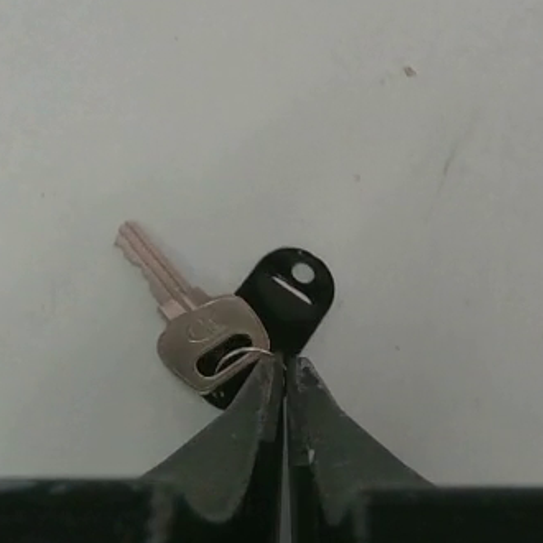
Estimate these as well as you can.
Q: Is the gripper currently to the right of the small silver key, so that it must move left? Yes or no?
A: Yes
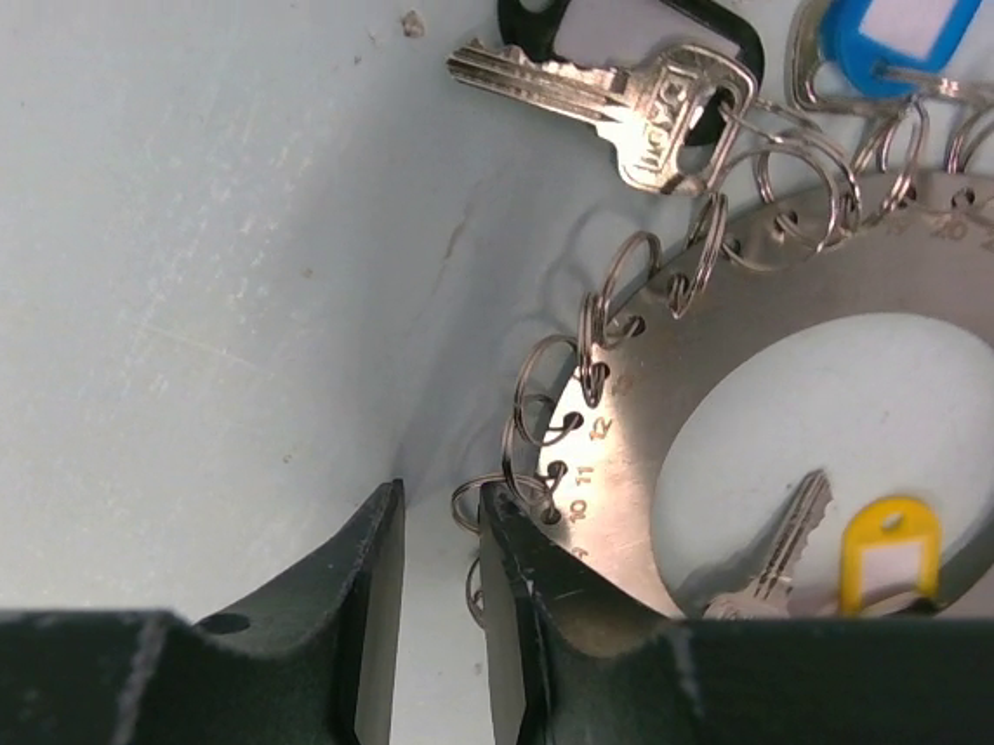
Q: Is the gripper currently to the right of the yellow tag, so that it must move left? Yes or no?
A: No
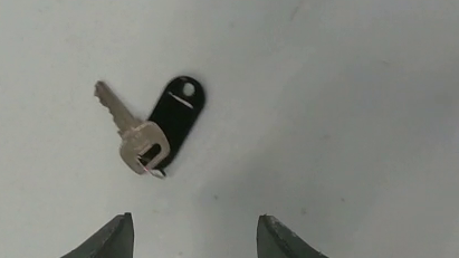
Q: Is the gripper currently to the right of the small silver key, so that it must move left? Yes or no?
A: Yes
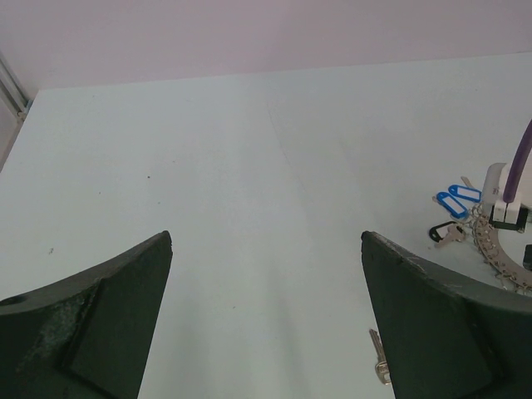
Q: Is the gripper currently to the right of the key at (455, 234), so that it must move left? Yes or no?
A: No
